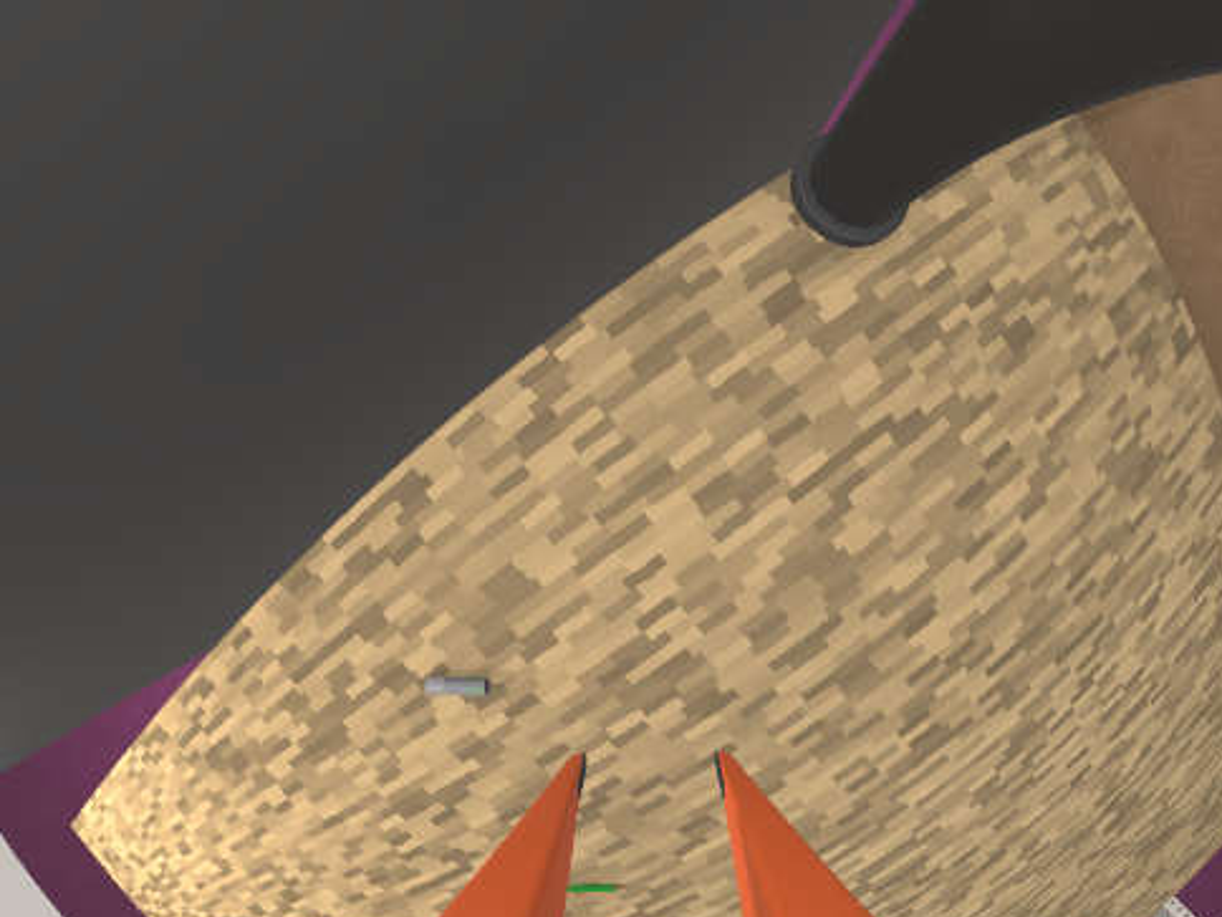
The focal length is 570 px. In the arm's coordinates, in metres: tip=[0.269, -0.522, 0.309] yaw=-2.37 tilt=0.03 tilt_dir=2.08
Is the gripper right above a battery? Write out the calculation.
Battery: at (458, 685)
Spot straight below the gripper: (650, 563)
Gap right in the picture: about -0.149 m
Gap up in the picture: about -0.095 m
Picture right, in the arm's axes = (cos(yaw), sin(yaw)) = (cos(-2.37), sin(-2.37)) = (-0.717, -0.697)
Picture up, in the arm's axes = (-sin(yaw), cos(yaw)) = (0.697, -0.717)
Move = gap right * picture right + gap up * picture up = -0.149 * (-0.717, -0.697) + (-0.095) * (0.697, -0.717) = (0.041, 0.172) m
Target = tip + move = (0.269, -0.522) + (0.041, 0.172) = (0.310, -0.350) m
Length of the move = sqrt(0.041^2 + 0.172^2) = 0.177 m
Lined up (within 0.02 m)? 0.177 >= 0.02, so no
